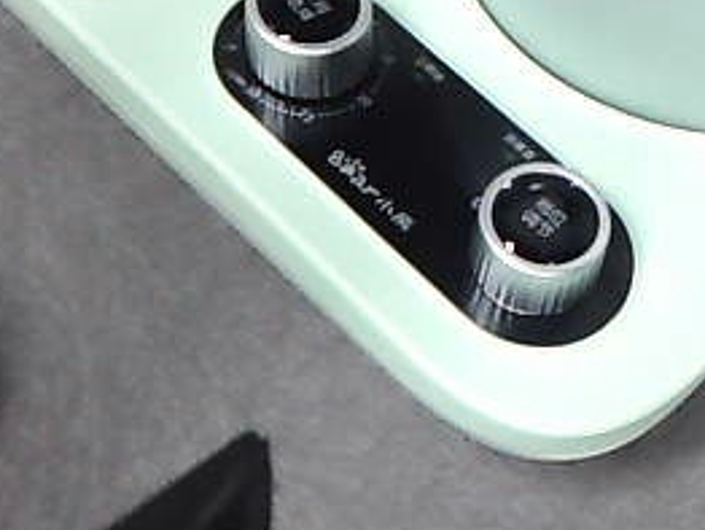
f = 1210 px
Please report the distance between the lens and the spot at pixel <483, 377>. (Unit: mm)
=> 293
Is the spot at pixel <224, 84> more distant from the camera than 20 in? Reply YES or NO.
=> NO
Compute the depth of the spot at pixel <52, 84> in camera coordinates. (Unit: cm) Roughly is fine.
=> 40
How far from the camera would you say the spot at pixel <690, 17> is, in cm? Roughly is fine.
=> 29
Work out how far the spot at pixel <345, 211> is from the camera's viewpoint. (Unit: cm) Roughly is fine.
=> 31
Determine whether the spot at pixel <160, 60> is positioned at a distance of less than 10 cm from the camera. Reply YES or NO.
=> NO
